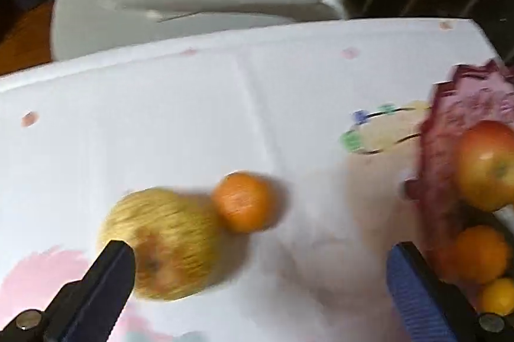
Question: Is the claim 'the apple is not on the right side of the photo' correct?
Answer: no

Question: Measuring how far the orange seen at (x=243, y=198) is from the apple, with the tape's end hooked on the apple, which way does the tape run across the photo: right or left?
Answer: left

